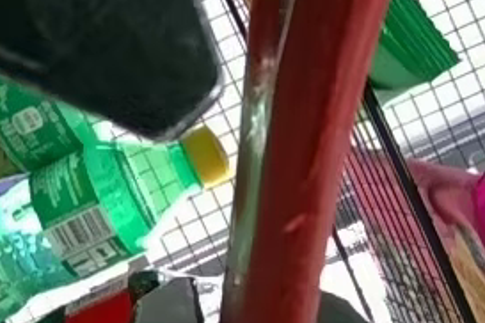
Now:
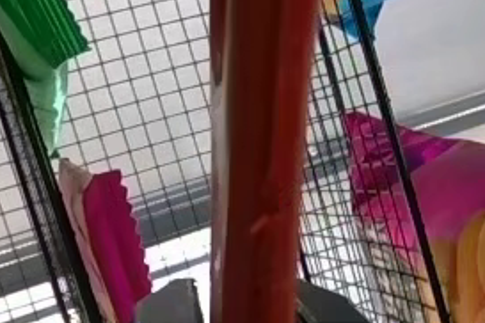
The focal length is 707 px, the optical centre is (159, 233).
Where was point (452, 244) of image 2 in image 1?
out of view
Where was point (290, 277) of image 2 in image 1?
on the gripper
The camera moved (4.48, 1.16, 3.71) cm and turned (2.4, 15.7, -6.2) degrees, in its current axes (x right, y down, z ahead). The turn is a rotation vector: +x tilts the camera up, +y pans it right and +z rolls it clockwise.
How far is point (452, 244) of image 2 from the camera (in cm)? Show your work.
Match in image 1: out of view, so can't triangulate
Depth by eye ≈ 26.4 cm
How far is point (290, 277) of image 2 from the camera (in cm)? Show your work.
Match in image 1: it moves with the camera, so can't triangulate
Depth by eye ≈ 6.2 cm
